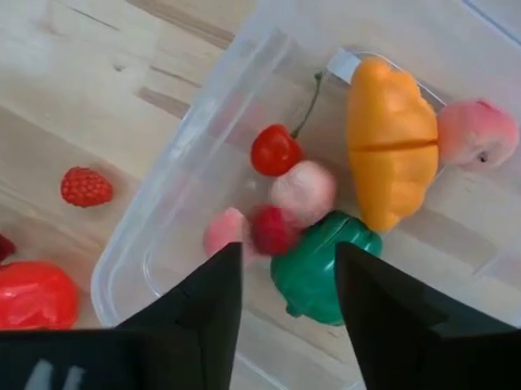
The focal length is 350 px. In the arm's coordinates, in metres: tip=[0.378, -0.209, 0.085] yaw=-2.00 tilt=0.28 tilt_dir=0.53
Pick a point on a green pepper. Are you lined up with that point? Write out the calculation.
Green pepper: pixel (323, 265)
Spot straight below the gripper: (311, 210)
Gap right in the image ≈ 0.007 m
Gap up in the image ≈ -0.023 m
Image right, in the arm's axes = (cos(yaw), sin(yaw)) = (cos(-2.00), sin(-2.00)) = (-0.416, -0.909)
Image up, in the arm's axes = (-sin(yaw), cos(yaw)) = (0.909, -0.416)
Move = gap right × image right + gap up × image up = 0.007 × (-0.416, -0.909) + (-0.023) × (0.909, -0.416) = (-0.024, 0.003) m
Target = tip + move = (0.378, -0.209) + (-0.024, 0.003) = (0.354, -0.206) m
Distance to move = √((-0.024)² + 0.003²) = 0.024 m
Lined up (within 0.02 m)? 0.024 ≥ 0.02, so no
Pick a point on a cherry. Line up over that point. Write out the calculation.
Cherry: pixel (275, 151)
Spot straight below the gripper: (311, 210)
Gap right in the image ≈ -0.018 m
Gap up in the image ≈ 0.027 m
Image right, in the arm's axes = (cos(yaw), sin(yaw)) = (cos(-2.00), sin(-2.00)) = (-0.416, -0.909)
Image up, in the arm's axes = (-sin(yaw), cos(yaw)) = (0.909, -0.416)
Move = gap right × image right + gap up × image up = -0.018 × (-0.416, -0.909) + 0.027 × (0.909, -0.416) = (0.032, 0.005) m
Target = tip + move = (0.378, -0.209) + (0.032, 0.005) = (0.410, -0.204) m
Distance to move = √(0.032² + 0.005²) = 0.032 m
Lined up before moving (within 0.02 m)? 0.032 ≥ 0.02, so no
